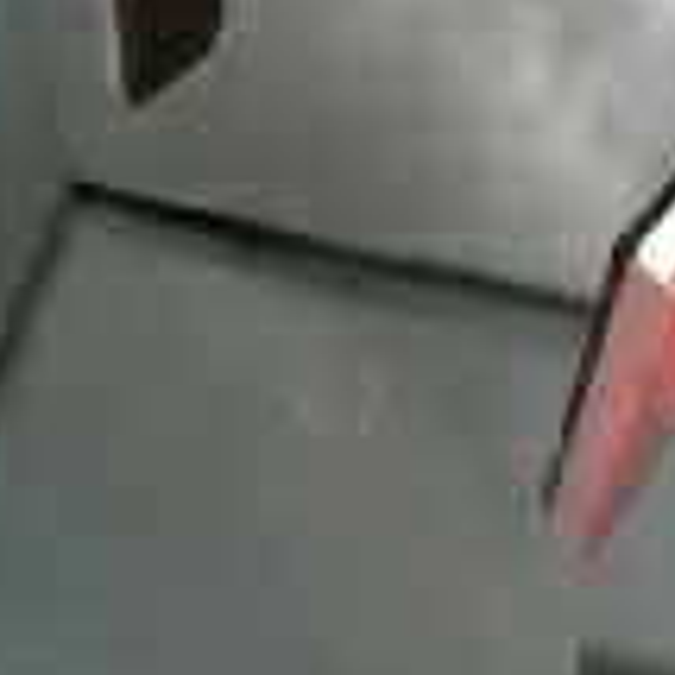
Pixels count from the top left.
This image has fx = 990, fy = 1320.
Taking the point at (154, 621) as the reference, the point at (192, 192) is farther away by 0.080 m.
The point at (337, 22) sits 0.365 m from the camera.
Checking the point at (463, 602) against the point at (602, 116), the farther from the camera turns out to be the point at (602, 116).
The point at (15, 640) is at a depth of 0.293 m.
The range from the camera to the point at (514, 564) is 0.310 m.
